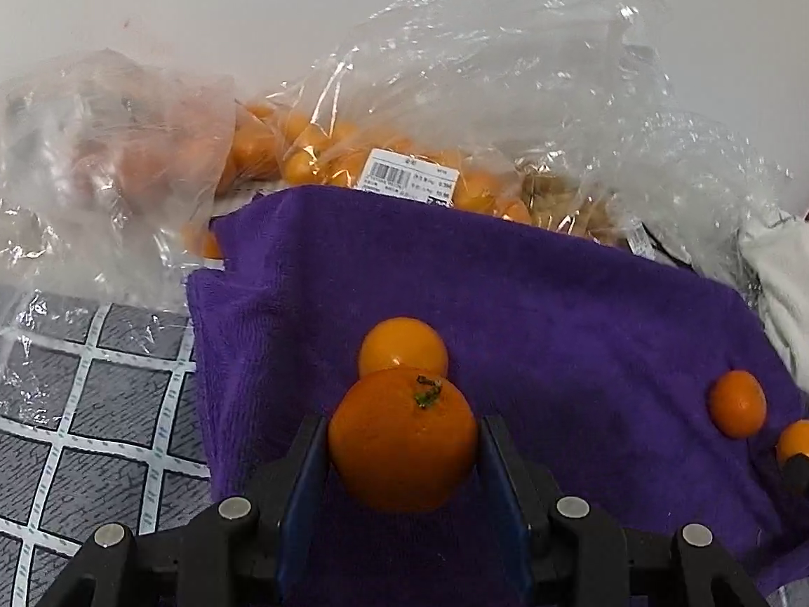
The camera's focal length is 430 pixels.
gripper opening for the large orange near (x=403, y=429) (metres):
0.038
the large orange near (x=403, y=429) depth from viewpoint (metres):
0.101
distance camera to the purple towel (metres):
0.219
